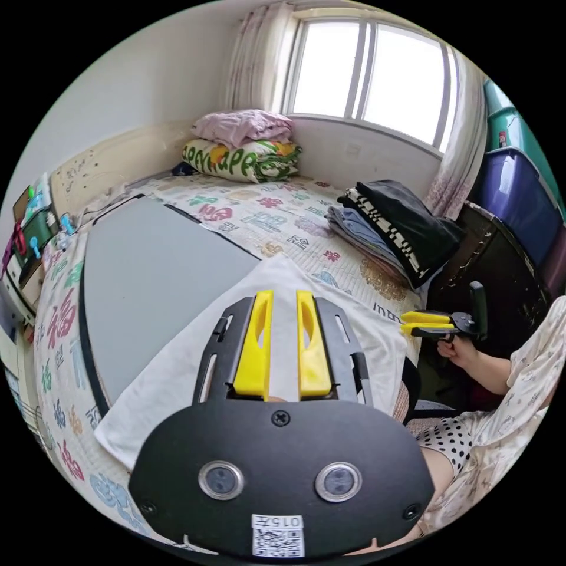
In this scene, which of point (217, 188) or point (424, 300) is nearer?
point (424, 300)

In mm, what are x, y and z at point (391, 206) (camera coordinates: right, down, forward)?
(506, -394, 633)

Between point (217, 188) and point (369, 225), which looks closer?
point (369, 225)

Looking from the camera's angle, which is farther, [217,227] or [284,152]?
[284,152]

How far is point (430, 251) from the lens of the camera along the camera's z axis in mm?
539

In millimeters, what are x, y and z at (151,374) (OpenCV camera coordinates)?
(-308, 197, 279)

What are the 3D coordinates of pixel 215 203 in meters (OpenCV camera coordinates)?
(-0.481, -0.596, 1.012)

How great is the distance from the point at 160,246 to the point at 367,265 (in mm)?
967

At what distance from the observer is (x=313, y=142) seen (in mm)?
1460

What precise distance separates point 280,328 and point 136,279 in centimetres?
58.1

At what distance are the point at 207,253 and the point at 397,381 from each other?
77.0 centimetres

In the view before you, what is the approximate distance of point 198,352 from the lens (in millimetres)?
324

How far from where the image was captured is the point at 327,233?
2.859 feet

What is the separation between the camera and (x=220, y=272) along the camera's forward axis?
1.811 ft

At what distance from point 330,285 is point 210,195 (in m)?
1.200

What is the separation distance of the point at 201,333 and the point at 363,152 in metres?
2.043

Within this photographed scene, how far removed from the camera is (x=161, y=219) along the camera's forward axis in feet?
2.601

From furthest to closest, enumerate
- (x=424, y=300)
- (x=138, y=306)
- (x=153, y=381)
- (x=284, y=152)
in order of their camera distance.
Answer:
(x=284, y=152)
(x=424, y=300)
(x=138, y=306)
(x=153, y=381)

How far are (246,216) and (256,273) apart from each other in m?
0.600

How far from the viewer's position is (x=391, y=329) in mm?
471

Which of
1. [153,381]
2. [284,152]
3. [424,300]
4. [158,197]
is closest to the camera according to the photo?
[153,381]

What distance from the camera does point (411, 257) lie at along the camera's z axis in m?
0.588

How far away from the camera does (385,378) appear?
0.342 meters
